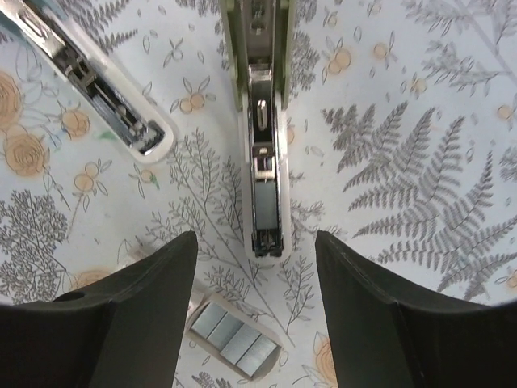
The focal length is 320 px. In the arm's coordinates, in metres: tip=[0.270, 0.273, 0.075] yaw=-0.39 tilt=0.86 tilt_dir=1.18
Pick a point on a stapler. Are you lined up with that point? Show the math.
Stapler: pixel (38, 22)
Going straight down, the gripper lands at: (257, 230)
Error right in the image ≈ -0.114 m
Error up in the image ≈ 0.111 m
Image right, in the arm's axes = (cos(yaw), sin(yaw)) = (cos(-0.39), sin(-0.39)) = (0.925, -0.380)
Image up, in the arm's axes = (-sin(yaw), cos(yaw)) = (0.380, 0.925)
Move = error right × image right + error up × image up = -0.114 × (0.925, -0.380) + 0.111 × (0.380, 0.925) = (-0.063, 0.146) m
New position = tip + move = (0.270, 0.273) + (-0.063, 0.146) = (0.207, 0.419) m
Length of the move = √((-0.063)² + 0.146²) = 0.159 m
Lined up (within 0.02 m)? 0.159 ≥ 0.02, so no
